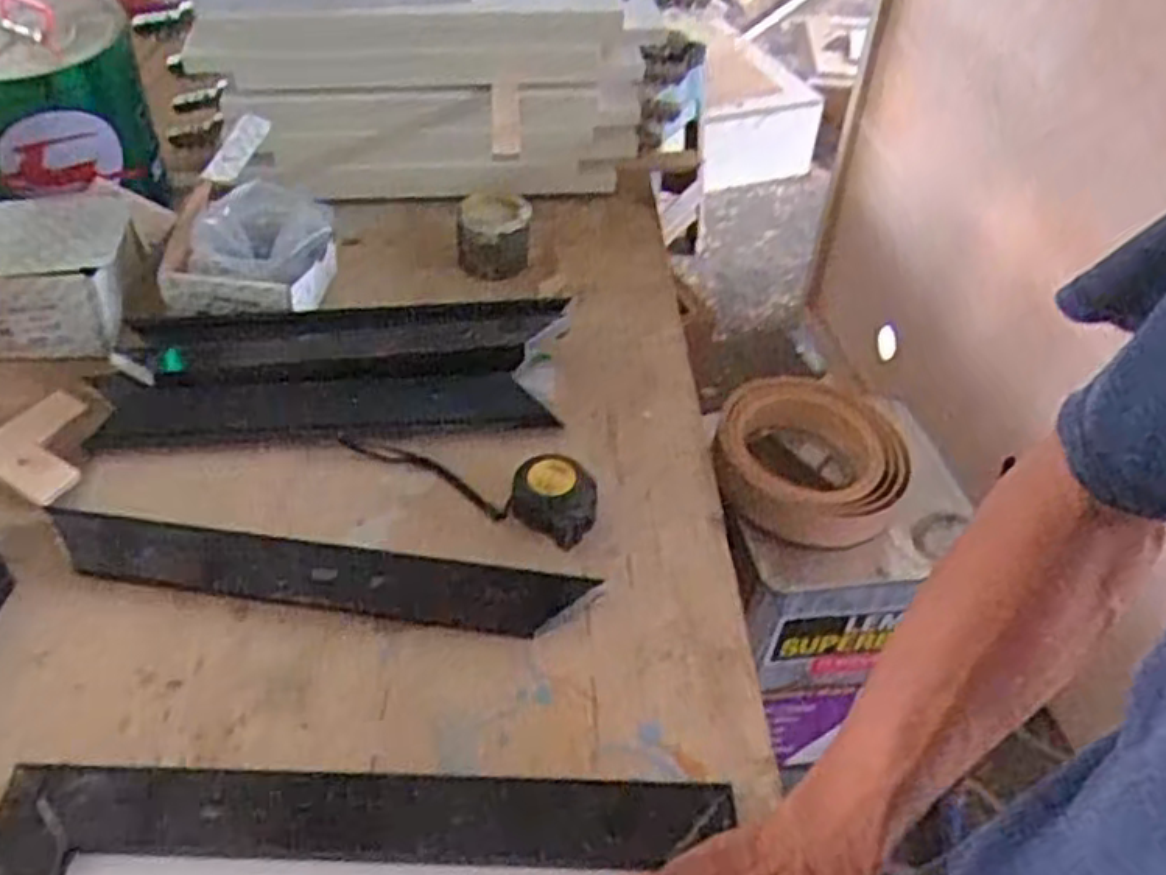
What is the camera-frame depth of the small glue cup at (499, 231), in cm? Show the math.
Edge pixels: (490, 191), (490, 281)
True span across the line of sight ~ 9.0 cm
Apparent span = 281 - 191 = 90 px
Focal length ~ 970 px
Depth = focal length * true span / apparent span = 970 * 9.0 / 90 = 97.0 cm
